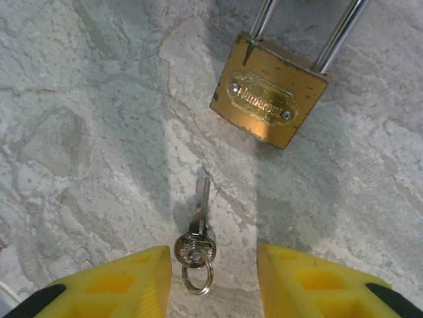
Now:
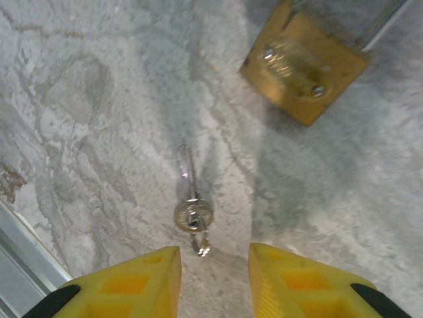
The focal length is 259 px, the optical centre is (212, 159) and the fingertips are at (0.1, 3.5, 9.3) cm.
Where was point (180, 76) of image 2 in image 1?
[154, 117]
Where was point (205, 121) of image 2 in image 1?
[184, 157]
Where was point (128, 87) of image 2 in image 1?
[105, 133]
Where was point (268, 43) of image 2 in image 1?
[233, 77]
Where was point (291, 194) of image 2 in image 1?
[280, 216]
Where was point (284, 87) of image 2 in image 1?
[255, 114]
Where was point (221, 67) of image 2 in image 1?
[193, 103]
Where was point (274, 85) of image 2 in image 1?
[245, 114]
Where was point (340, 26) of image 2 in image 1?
[296, 54]
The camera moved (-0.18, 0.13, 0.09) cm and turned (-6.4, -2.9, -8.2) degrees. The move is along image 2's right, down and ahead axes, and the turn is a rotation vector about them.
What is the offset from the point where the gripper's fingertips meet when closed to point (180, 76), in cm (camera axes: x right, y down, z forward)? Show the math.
Same point in image 1: (154, 117)
Lens distortion: small
With the camera's turn undone = (154, 117) rotated by (6.4, 2.9, 8.2) degrees = (175, 80)
Disparity in x = 175 − 180 = -5 px, too small to triangulate
Estimated depth ≈ 10.0 cm
Right of the camera = (x − centre x) × depth / focal length = (180 − 212) × 10.0 / 259 = -1.2 cm
Down from the camera = (y − centre y) × depth / focal length = (76 − 159) × 10.0 / 259 = -3.2 cm
From the fingertips = (right, down, depth) − fingertips = (-1.2, -3.2, 10.0) − (0.1, 3.5, 9.3) = (-1.3, -6.7, 0.7) cm
If I closed now, would that point be between the fingertips? no
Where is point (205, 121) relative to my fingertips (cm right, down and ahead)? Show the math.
Same point in image 1: (184, 157)
Lens distortion: small
With the camera's turn undone = (184, 157) rotated by (6.4, 2.9, 8.2) degrees = (200, 125)
Disparity in x = 200 − 205 = -5 px, too small to triangulate
Estimated depth ≈ 9.9 cm
Right of the camera = (x − centre x) × depth / focal length = (205 − 212) × 9.9 / 259 = -0.3 cm
Down from the camera = (y − centre y) × depth / focal length = (121 − 159) × 9.9 / 259 = -1.5 cm
From the fingertips = (right, down, depth) − fingertips = (-0.3, -1.5, 9.9) − (0.1, 3.5, 9.3) = (-0.4, -5.0, 0.6) cm
If I closed now, would that point be between the fingertips? no
